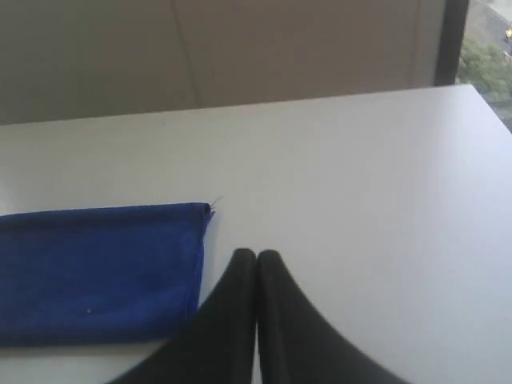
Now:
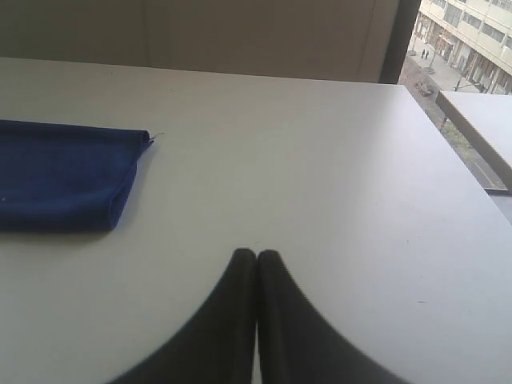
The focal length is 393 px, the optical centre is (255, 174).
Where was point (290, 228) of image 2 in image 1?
[372, 312]
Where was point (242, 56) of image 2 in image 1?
[287, 71]
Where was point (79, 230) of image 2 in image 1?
[161, 338]
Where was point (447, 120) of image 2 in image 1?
out of view
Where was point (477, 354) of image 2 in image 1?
out of view
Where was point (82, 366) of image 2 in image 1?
out of view
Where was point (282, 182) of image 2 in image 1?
[354, 246]
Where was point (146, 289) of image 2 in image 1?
out of view
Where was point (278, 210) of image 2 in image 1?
[356, 288]
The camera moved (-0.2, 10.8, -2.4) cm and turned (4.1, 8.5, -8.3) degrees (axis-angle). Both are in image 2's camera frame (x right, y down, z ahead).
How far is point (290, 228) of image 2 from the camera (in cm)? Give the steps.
Same point in image 1: (372, 312)
Lens distortion: small
Corrected for the turn = (372, 312) rotated by (-4.1, -8.5, 8.3) degrees = (291, 351)
Parallax in y = 351 - 228 = 123 px
Pixels from centre = 351 - 174 = 177 px
Depth = (focal length · move down - pixels from centre · move ahead) / parallax = (393 · 10.8 - 177 · (-2.4)) / 123 = (4244.4 - (-424.8)) / 123 = 4669.2 / 123 = 38.0 cm
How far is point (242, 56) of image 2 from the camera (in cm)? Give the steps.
Same point in image 1: (287, 71)
Lens distortion: small
Corrected for the turn = (287, 71) rotated by (-4.1, -8.5, 8.3) degrees = (241, 102)
Parallax in y = 102 - 56 = 46 px
Pixels from centre = 102 - 174 = -72 px
Depth = (focal length · move down - pixels from centre · move ahead) / parallax = (393 · 10.8 - (-72) · (-2.4)) / 46 = (4244.4 - 172.8) / 46 = 4071.6 / 46 = 88.5 cm
